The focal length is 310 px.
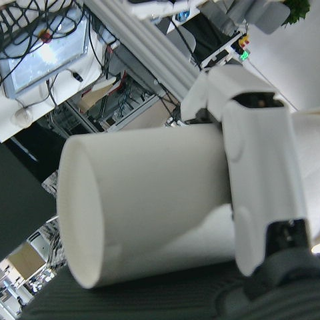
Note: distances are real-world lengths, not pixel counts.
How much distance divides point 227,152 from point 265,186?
0.020 m

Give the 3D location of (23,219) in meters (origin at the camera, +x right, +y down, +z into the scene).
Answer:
(-0.259, 0.113, 0.584)

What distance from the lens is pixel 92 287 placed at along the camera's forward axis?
0.344ft

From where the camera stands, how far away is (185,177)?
0.104 metres

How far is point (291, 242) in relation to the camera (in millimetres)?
82

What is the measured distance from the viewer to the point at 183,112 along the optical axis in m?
0.144

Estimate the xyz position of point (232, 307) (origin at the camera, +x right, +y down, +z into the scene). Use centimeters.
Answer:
(2.0, 4.0, 8.4)

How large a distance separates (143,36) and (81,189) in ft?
2.076

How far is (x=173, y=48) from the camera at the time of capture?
680mm

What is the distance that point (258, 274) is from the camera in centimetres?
8.2

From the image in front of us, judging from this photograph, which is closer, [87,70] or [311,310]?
[311,310]

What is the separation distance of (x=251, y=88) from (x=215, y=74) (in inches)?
0.90

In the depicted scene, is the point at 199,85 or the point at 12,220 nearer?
the point at 199,85

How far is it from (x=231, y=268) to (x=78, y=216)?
0.060 meters

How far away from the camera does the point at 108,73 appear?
4.852ft

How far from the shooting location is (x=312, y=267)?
3.05 inches

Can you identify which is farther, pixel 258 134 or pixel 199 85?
pixel 199 85
